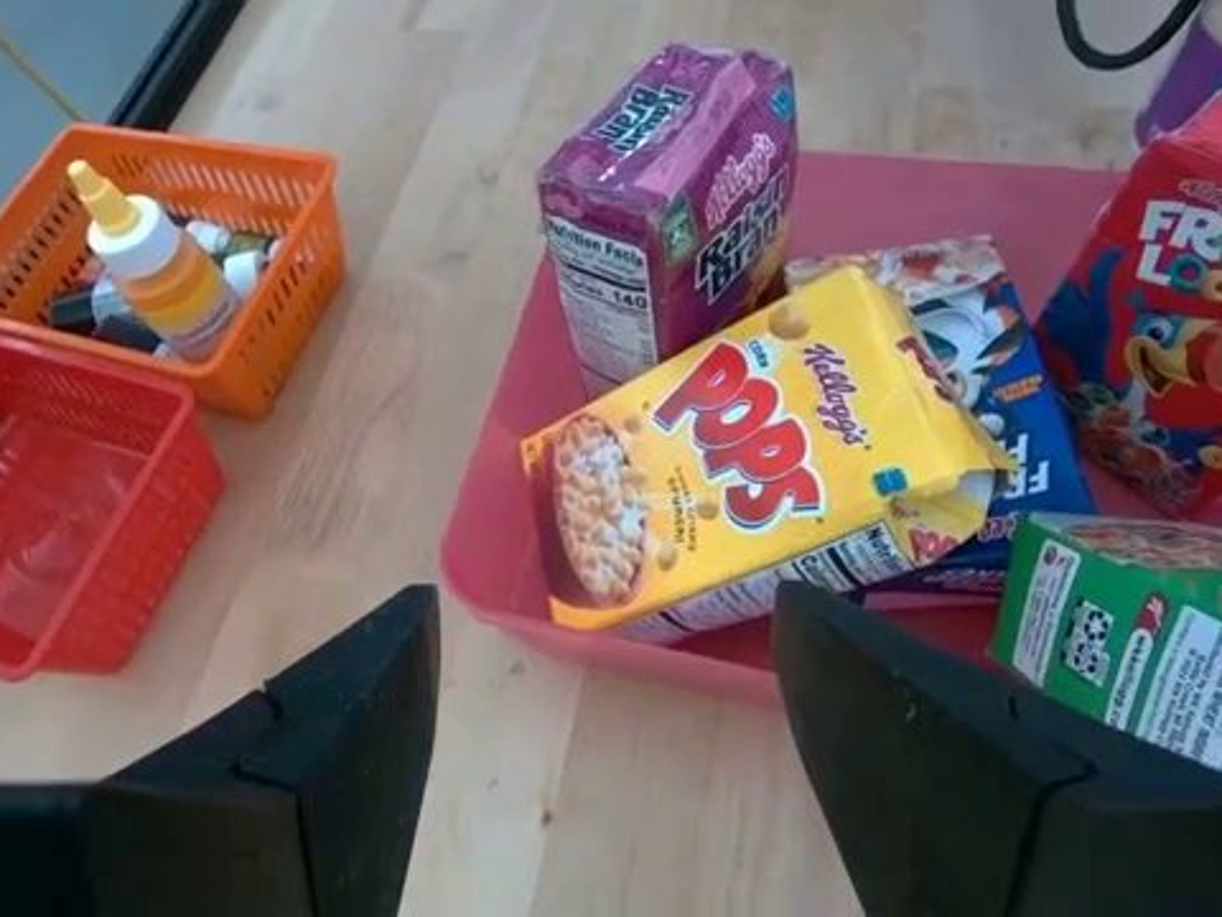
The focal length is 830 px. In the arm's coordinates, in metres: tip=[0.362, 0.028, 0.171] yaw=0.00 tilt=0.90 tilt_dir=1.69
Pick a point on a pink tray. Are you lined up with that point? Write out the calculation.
Pink tray: pixel (879, 202)
Where the gripper would land if lowered vertically: (641, 811)
Offset right in the picture ≈ 0.100 m
Offset up in the picture ≈ 0.191 m
Picture right, in the arm's axes = (cos(yaw), sin(yaw)) = (cos(0.00), sin(0.00)) = (1.000, 0.000)
Picture up, in the arm's axes = (-sin(yaw), cos(yaw)) = (0.000, 1.000)
Move = offset right × picture right + offset up × picture up = 0.100 × (1.000, 0.000) + 0.191 × (0.000, 1.000) = (0.100, 0.191) m
New position = tip + move = (0.362, 0.028) + (0.100, 0.191) = (0.462, 0.219) m
Length of the move = √(0.100² + 0.191²) = 0.216 m
Lined up (within 0.02 m)? 0.216 ≥ 0.02, so no
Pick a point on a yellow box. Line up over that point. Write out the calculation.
Yellow box: pixel (787, 459)
Where the gripper would land if lowered vertically: (641, 811)
Offset right in the picture ≈ 0.047 m
Offset up in the picture ≈ 0.076 m
Picture right, in the arm's axes = (cos(yaw), sin(yaw)) = (cos(0.00), sin(0.00)) = (1.000, 0.000)
Picture up, in the arm's axes = (-sin(yaw), cos(yaw)) = (0.000, 1.000)
Move = offset right × picture right + offset up × picture up = 0.047 × (1.000, 0.000) + 0.076 × (0.000, 1.000) = (0.047, 0.076) m
New position = tip + move = (0.362, 0.028) + (0.047, 0.076) = (0.409, 0.104) m
Length of the move = √(0.047² + 0.076²) = 0.089 m
Lined up already (within 0.02 m)? 0.089 ≥ 0.02, so no
